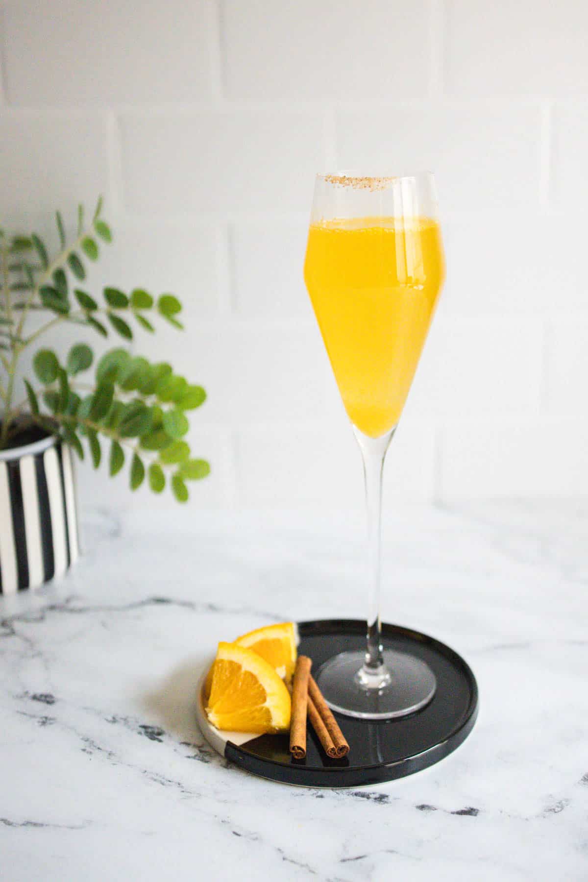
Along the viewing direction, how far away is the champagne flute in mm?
616

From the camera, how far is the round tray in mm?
600

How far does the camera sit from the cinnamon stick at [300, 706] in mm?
608

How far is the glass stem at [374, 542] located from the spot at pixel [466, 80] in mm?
306

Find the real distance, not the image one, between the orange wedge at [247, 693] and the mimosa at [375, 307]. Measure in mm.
176

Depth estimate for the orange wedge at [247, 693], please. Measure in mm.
600

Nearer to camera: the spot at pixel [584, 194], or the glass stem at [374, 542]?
glass stem at [374, 542]

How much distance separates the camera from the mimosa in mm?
595

